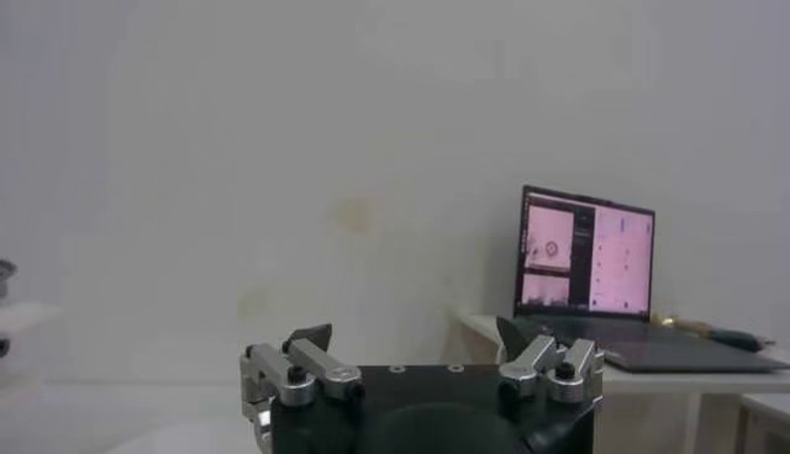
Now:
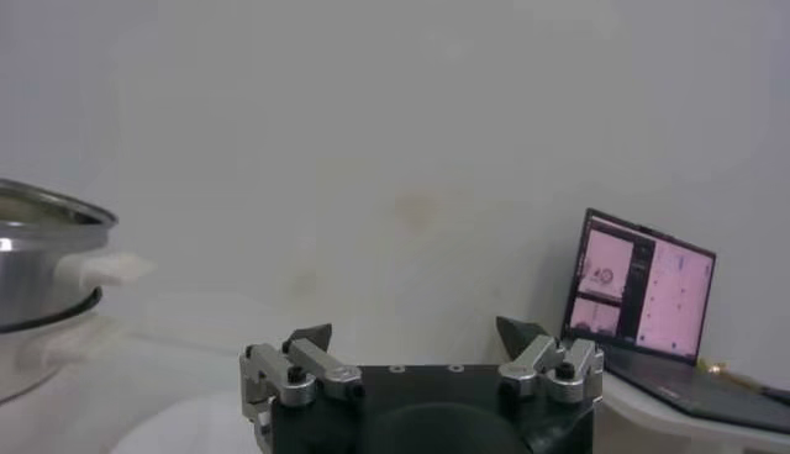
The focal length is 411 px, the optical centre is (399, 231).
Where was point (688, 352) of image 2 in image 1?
[640, 309]
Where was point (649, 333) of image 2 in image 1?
[601, 297]
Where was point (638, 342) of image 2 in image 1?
[591, 307]
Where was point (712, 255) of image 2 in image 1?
[652, 213]
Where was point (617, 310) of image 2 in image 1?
[567, 280]
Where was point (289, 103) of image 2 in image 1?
[208, 123]
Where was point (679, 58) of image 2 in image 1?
[593, 28]
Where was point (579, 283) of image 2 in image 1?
[525, 259]
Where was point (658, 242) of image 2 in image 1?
[597, 208]
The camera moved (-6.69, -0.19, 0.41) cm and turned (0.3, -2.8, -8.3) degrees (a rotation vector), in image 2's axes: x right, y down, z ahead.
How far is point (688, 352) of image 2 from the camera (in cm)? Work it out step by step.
Match in image 1: (640, 309)
Lens distortion: small
With the camera's turn undone = (640, 309) rotated by (-0.3, 2.8, 8.3) degrees = (653, 350)
Parallax in x = 653 - 688 = -35 px
Pixels from centre = 653 - 399 = 254 px
Depth = (focal length * move right - pixels from centre * move ahead) / parallax = (411 * (-6.69) - 254 * 0.41) / (-35) = (-2749.59 - 104.14) / (-35) = -2853.73 / (-35) = 81.5 cm
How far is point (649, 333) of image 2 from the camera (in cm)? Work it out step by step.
Match in image 1: (601, 297)
Lens distortion: small
With the camera's turn undone = (601, 297) rotated by (-0.3, 2.8, 8.3) degrees = (614, 332)
Parallax in x = 614 - 649 = -35 px
Pixels from centre = 614 - 399 = 215 px
Depth = (focal length * move right - pixels from centre * move ahead) / parallax = (411 * (-6.69) - 215 * 0.41) / (-35) = (-2749.59 - 88.15) / (-35) = -2837.74 / (-35) = 81.1 cm
